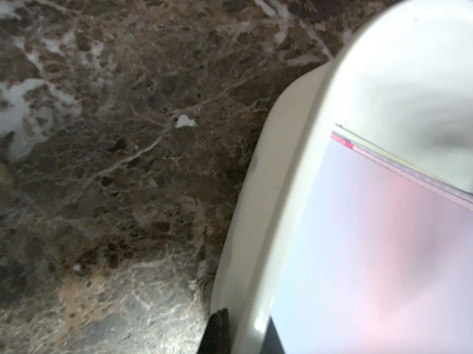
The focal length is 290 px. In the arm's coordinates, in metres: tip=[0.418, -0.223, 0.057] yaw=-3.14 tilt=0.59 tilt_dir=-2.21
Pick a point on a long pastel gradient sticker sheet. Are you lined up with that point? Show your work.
Long pastel gradient sticker sheet: at (394, 304)
Going straight down, the gripper lands at: (201, 276)
Error right in the image ~ 0.098 m
Error up in the image ~ -0.021 m
Image right, in the arm's axes = (cos(yaw), sin(yaw)) = (cos(-3.14), sin(-3.14)) = (-1.000, -0.002)
Image up, in the arm's axes = (-sin(yaw), cos(yaw)) = (0.002, -1.000)
Move = error right * image right + error up * image up = 0.098 * (-1.000, -0.002) + (-0.021) * (0.002, -1.000) = (-0.098, 0.021) m
New position = tip + move = (0.418, -0.223) + (-0.098, 0.021) = (0.320, -0.202) m
Distance to move = sqrt((-0.098)**2 + 0.021**2) = 0.100 m
Lined up (within 0.02 m)? 0.100 >= 0.02, so no
